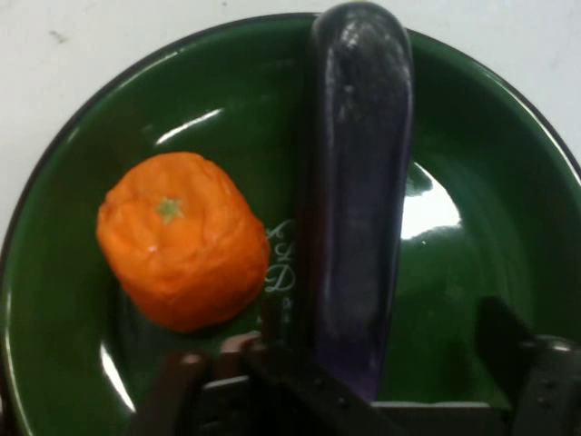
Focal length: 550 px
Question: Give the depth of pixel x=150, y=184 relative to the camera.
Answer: Around 0.189 m.

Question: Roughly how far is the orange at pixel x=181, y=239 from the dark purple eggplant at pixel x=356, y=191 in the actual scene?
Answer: Around 0.061 m.

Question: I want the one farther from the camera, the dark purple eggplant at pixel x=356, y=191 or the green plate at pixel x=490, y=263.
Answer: The green plate.

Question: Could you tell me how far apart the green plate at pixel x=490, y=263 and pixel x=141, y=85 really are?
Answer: Around 0.159 m.

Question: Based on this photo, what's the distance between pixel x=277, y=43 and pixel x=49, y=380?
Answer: Around 0.156 m.

